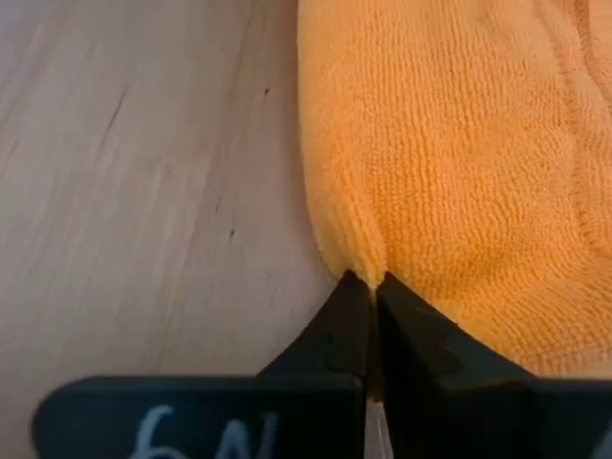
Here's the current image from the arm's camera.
What's the camera depth reading for point 233,116? -> 11.8 cm
Please tell me the depth of the orange towel located at 495,166 as seen from the camera. -> 12.3 cm
Measure the straight-line distance from point 233,116 to point 397,179. -> 4.9 cm
What's the depth of point 68,130 in this frame? -> 10.6 cm
So is point 153,332 further from the camera than 20 cm, would you say? -> no
Point 24,309 closer than point 397,179? -> yes
4 cm: is point 41,168 farther than that from the camera? -> yes
